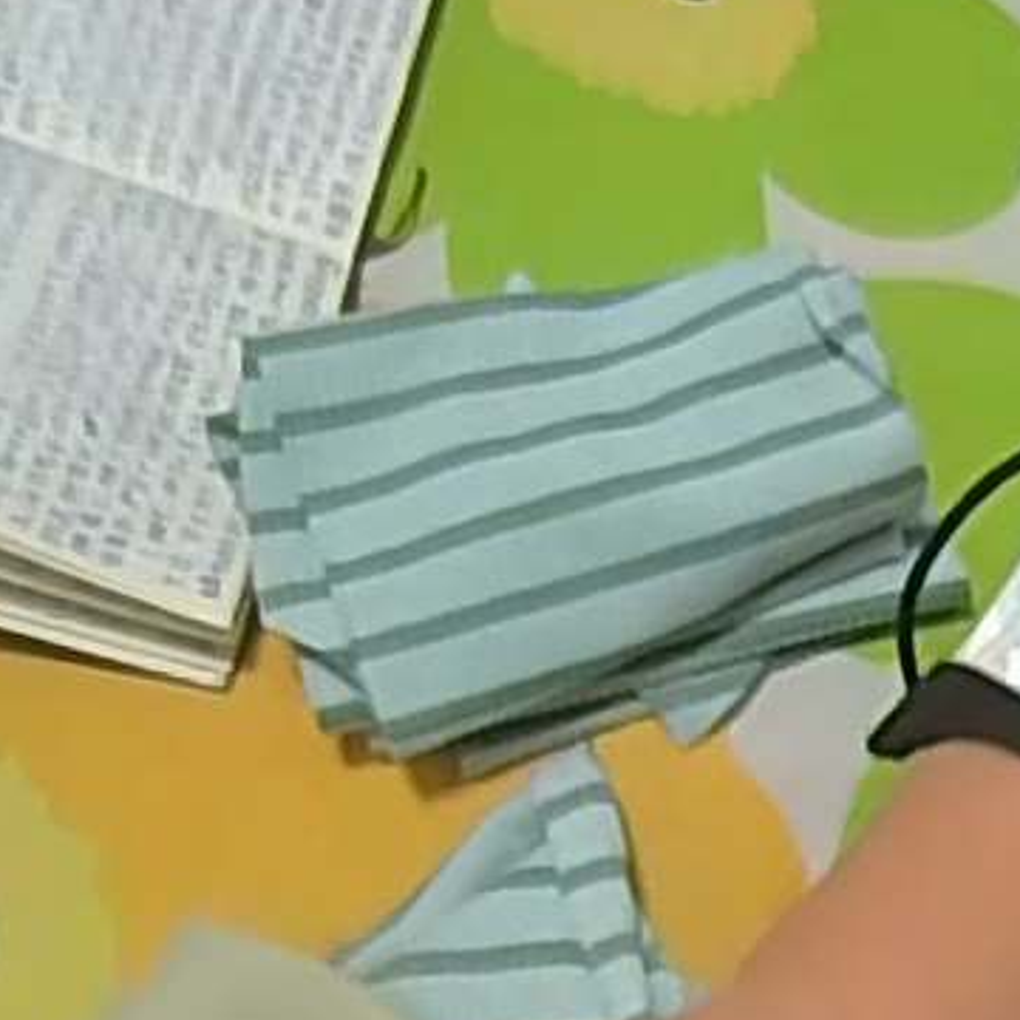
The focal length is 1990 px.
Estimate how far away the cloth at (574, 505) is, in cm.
58.1
